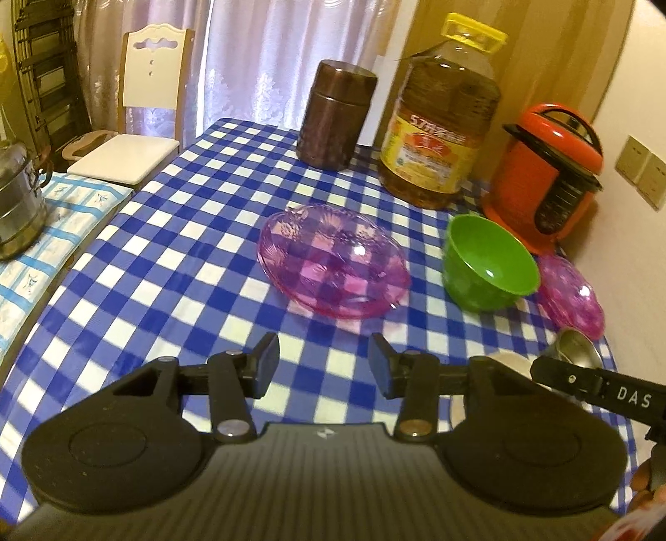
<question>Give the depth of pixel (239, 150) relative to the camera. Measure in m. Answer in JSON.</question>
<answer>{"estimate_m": 0.542}</answer>
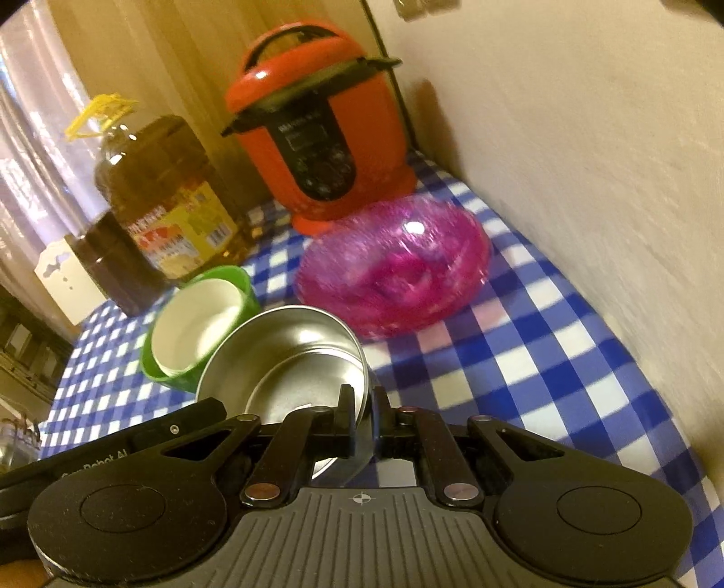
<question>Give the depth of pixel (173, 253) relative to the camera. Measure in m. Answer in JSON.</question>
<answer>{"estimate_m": 0.432}</answer>
